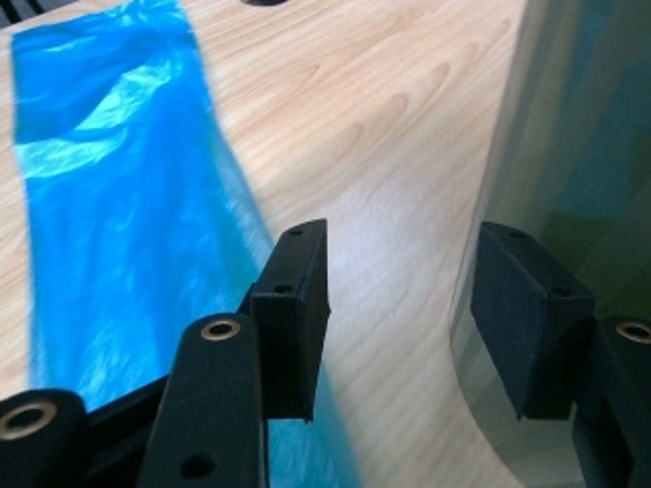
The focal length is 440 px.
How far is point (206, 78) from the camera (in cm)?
29.3
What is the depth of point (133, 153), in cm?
25.1
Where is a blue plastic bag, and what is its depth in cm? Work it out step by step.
Pixel: (151, 247)
Opposite edges: (30, 210), (249, 195)
Span in the image = sqrt((249 - 30)^2 + (210 - 195)^2) = 220 px
Physical span: about 11.2 cm
Depth = focal length * physical span / span in the image = 440 * 11.2 / 220 = 22.4 cm
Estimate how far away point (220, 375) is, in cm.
6.1
